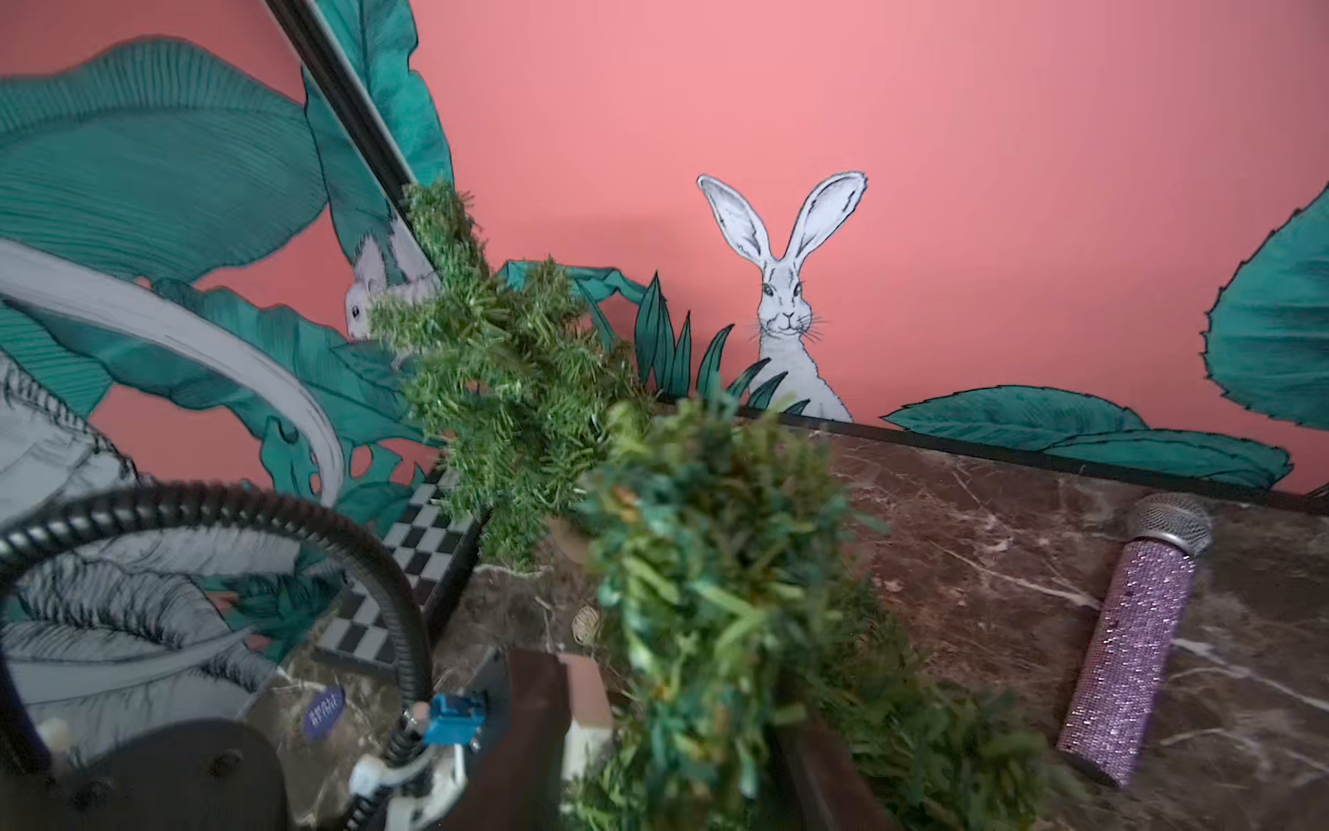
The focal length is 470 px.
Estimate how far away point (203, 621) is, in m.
0.559
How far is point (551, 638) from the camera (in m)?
0.513
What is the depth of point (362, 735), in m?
0.499
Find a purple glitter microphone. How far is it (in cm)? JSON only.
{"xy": [1128, 647], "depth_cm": 34.8}
